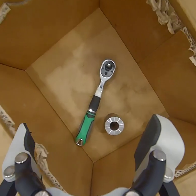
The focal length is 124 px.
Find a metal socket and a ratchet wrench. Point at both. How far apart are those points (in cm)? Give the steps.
Metal socket: pixel (113, 126), depth ~ 27.3 cm
Ratchet wrench: pixel (96, 104), depth ~ 27.8 cm
Difference across the image ~ 6.2 cm
Depth difference = 27.8 - 27.3 = 0.5 cm
Total distance = sqrt(difference across the image**2 + depth difference**2) = sqrt(6.2**2 + 0.5**2) = 6.2 cm
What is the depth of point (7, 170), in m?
0.077
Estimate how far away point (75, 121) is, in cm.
29.9
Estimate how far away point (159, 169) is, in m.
0.071
